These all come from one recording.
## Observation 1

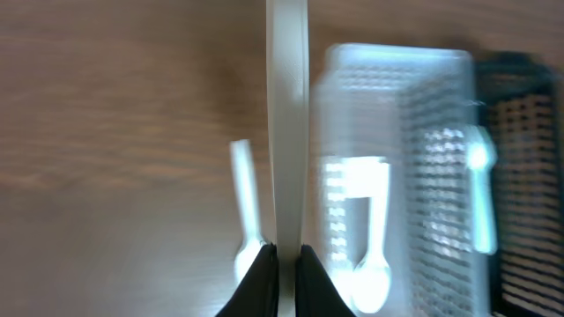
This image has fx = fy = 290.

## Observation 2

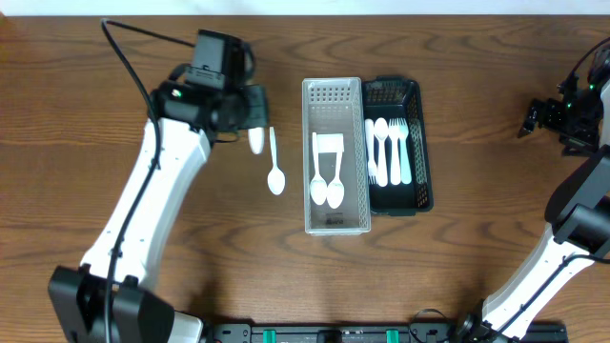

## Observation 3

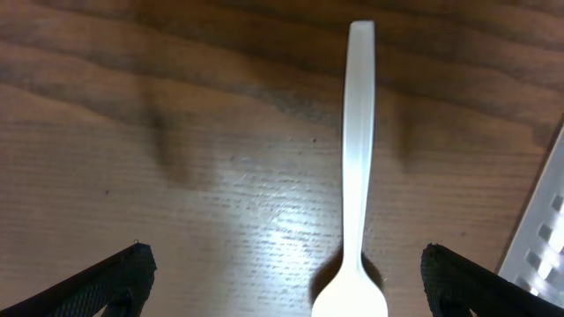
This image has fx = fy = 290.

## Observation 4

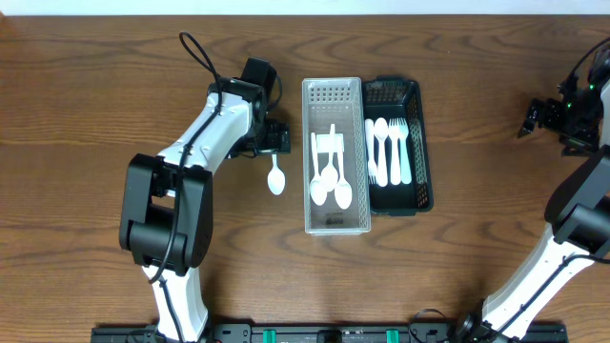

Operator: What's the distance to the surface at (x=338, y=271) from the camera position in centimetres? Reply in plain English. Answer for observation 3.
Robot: Looks like 13.3 cm.
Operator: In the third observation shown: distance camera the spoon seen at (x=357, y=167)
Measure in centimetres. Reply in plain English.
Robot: Around 11.9 cm.
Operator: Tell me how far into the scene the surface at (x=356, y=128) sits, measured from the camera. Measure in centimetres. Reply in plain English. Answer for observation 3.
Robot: It's 11.3 cm away.
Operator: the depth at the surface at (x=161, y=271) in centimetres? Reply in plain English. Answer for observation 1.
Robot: Depth: 27.6 cm.
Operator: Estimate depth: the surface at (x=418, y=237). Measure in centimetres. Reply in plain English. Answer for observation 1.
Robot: It's about 31.3 cm away.
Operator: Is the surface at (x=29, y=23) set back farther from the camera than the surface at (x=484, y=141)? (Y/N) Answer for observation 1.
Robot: N
